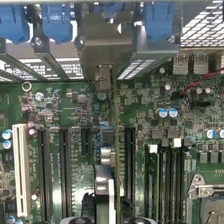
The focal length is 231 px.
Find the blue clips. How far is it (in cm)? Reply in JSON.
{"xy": [57, 16], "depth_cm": 9.0}
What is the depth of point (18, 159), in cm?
21.0
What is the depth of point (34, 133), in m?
0.211
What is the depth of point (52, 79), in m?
0.211
